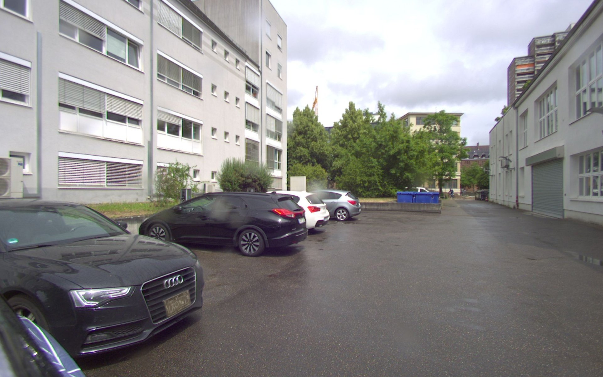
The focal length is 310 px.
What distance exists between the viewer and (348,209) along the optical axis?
583 inches

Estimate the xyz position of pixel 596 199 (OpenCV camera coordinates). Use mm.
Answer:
(13116, 488, 13717)

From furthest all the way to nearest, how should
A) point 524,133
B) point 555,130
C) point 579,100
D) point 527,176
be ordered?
1. point 524,133
2. point 527,176
3. point 555,130
4. point 579,100

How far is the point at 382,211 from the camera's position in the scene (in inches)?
767

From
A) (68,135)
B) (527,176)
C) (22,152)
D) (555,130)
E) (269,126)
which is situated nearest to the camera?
(22,152)

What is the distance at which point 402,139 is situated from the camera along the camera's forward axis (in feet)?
88.6

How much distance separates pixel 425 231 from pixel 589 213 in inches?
323

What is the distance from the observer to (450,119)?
2109 inches

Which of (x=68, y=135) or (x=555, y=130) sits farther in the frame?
(x=555, y=130)

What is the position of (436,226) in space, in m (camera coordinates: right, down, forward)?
(5.95, 1.62, 13.38)

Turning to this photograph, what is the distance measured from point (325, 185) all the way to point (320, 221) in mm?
21441

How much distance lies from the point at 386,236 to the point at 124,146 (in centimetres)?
1289

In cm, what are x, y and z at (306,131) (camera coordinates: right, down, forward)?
(135, -781, 4520)

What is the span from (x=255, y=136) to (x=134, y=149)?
14264mm

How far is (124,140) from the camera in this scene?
50.8ft

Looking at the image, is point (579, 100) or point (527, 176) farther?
point (527, 176)

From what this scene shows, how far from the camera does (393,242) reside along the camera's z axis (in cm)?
884

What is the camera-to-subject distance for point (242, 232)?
23.4 ft

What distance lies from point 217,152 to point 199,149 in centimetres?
181

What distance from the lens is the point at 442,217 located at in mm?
17209

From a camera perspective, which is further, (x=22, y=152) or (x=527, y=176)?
(x=527, y=176)

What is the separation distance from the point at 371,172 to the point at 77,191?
21.6m

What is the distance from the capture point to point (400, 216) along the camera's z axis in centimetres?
1826
